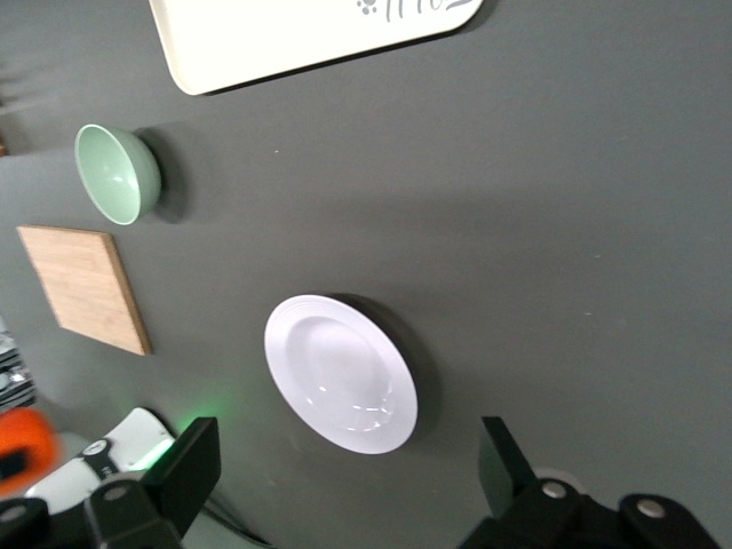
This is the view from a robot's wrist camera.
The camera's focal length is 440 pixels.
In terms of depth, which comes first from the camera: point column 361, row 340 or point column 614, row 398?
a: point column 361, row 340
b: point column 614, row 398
b
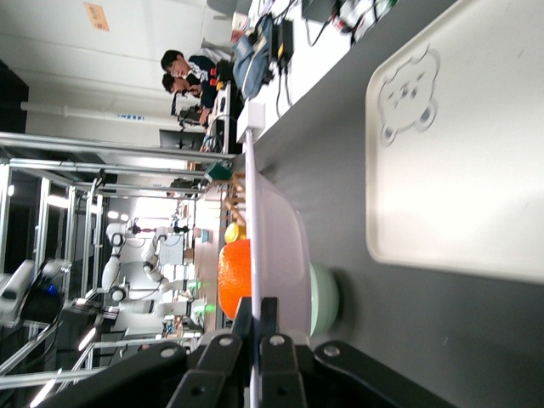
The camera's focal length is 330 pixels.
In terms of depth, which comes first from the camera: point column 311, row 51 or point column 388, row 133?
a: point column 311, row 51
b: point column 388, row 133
b
